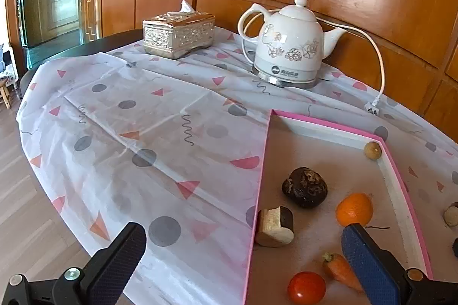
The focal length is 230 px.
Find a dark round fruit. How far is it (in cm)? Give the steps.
Location: (305, 187)
Opposite edges: (290, 174), (322, 201)
Apparent size = √((322 - 290)² + (201 - 174)²) = 42 px
Actual size ≈ 4.4 cm
Depth = focal length · actual size / apparent size = 230 · 4.4 / 42 = 24.1 cm
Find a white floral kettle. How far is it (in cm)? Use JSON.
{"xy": [293, 45], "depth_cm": 41.4}
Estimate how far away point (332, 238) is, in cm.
21.2
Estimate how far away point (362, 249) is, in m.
0.09
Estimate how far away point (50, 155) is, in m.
0.24
